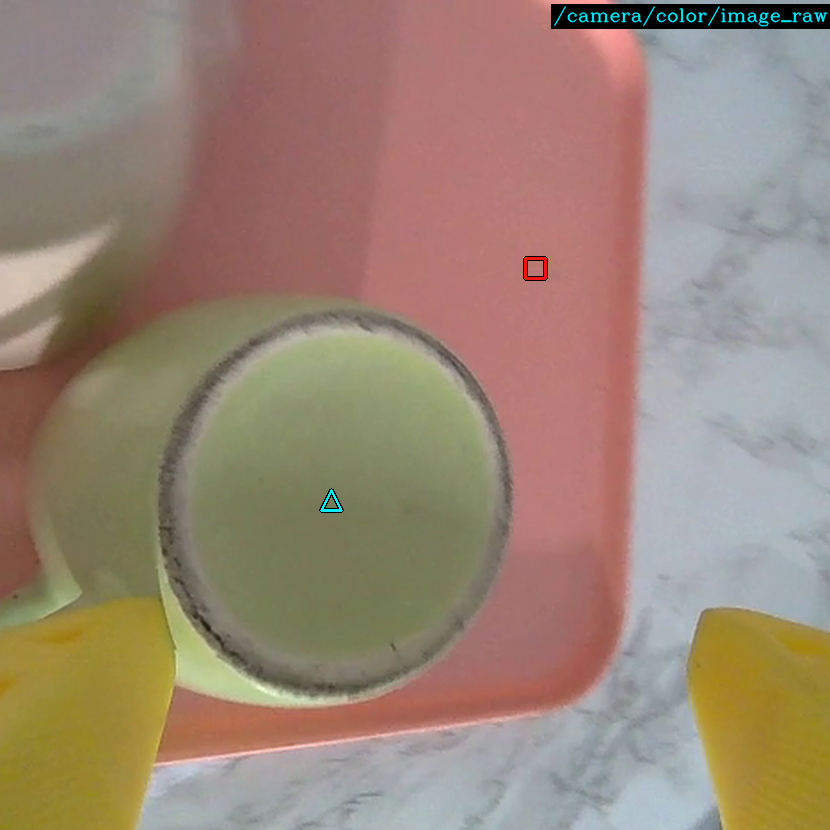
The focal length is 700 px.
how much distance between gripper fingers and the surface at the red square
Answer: 0.19 meters
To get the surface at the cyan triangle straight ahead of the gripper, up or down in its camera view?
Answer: up
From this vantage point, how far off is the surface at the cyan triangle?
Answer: 0.10 meters
